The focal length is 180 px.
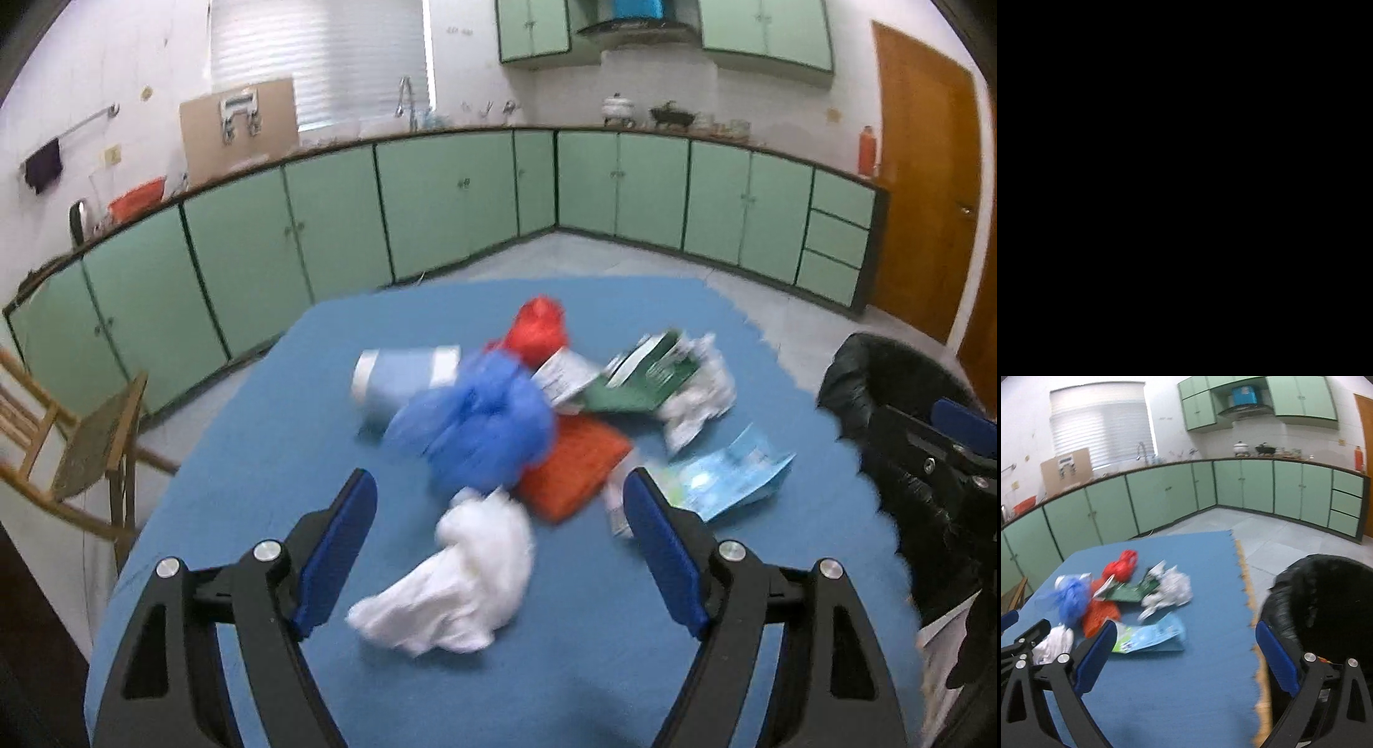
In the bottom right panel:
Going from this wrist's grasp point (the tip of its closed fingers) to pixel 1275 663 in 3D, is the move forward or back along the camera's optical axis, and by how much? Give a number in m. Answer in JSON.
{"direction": "back", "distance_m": 0.055}

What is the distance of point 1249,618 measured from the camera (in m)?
0.22

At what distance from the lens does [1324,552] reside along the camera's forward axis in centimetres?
122.9

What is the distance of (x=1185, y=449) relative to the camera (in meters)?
2.53

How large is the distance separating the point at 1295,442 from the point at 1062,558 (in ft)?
10.41

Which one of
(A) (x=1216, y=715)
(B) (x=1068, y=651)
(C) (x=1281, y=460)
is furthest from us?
(C) (x=1281, y=460)

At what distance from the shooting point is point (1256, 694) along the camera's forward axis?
0.13 metres

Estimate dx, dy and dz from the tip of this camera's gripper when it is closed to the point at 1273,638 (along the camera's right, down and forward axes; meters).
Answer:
(0.046, -0.002, -0.047)

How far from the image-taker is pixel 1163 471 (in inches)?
72.67

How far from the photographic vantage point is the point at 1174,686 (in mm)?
160

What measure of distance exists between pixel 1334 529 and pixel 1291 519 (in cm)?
57.7

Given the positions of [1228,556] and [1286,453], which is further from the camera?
[1286,453]

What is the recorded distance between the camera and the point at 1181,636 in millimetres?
196

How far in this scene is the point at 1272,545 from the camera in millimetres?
1439

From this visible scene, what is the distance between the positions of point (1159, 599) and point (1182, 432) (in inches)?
122.34

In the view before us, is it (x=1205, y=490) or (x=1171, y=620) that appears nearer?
(x=1171, y=620)

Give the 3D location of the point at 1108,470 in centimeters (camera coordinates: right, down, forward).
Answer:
(-82.4, -98.1, 155.1)

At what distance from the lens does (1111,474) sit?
59.79 inches

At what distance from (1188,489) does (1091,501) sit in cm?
125.5

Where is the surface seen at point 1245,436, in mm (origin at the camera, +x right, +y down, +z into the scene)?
(929, -2015, 2154)

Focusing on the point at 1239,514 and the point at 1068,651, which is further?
the point at 1239,514

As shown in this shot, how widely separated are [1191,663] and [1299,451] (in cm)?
230.6

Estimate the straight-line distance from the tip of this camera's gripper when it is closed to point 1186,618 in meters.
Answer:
0.12

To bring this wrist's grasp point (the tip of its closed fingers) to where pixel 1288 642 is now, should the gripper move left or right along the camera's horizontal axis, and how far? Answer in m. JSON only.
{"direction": "right", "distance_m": 0.052}

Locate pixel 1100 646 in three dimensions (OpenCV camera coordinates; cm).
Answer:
(-4.7, 4.4, 7.8)

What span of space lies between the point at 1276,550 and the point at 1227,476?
4.787 ft

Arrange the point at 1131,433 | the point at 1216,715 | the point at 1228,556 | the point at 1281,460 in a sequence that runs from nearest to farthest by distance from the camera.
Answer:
the point at 1216,715
the point at 1228,556
the point at 1281,460
the point at 1131,433
